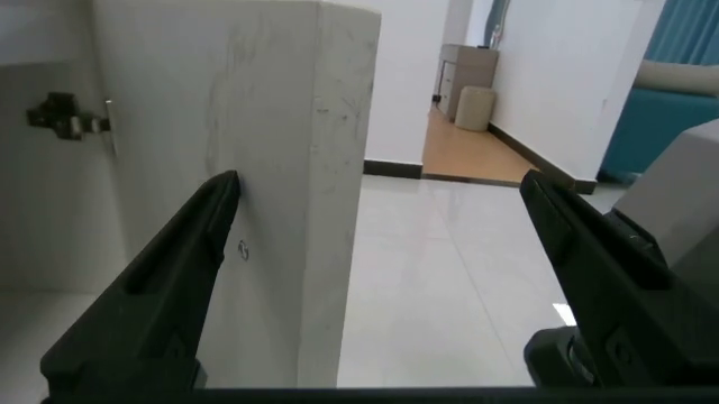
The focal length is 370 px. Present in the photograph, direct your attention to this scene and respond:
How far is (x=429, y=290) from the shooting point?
1.199 m

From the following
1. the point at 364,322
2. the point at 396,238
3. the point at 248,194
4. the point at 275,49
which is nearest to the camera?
the point at 275,49

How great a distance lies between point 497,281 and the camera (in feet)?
4.165

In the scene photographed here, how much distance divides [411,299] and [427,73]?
1039mm

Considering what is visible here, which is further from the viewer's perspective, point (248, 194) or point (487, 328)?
point (487, 328)

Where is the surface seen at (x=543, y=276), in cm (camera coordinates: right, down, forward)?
(67.4, 26.5, 130.4)

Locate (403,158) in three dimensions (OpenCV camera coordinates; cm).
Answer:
(23.6, -22.8, 184.2)

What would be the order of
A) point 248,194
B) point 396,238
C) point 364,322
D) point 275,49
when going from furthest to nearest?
1. point 396,238
2. point 364,322
3. point 248,194
4. point 275,49

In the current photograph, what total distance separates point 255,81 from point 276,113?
0.044 feet

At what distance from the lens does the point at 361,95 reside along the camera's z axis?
9.1cm

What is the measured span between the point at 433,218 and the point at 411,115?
508mm

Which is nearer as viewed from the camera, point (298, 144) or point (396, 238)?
point (298, 144)

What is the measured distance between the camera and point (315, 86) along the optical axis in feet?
0.268

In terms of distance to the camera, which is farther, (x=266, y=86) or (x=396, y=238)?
(x=396, y=238)

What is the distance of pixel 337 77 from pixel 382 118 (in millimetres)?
1673

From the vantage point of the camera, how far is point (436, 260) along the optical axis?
1351 mm

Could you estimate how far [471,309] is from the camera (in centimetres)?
113.8

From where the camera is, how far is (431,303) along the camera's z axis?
3.741ft

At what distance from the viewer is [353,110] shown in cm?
9.0

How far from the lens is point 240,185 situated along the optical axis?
0.116 metres

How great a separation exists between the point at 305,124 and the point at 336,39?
0.79 inches

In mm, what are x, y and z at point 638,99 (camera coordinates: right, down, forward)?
(1471, -544, 1872)

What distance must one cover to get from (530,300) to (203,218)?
4.220 ft
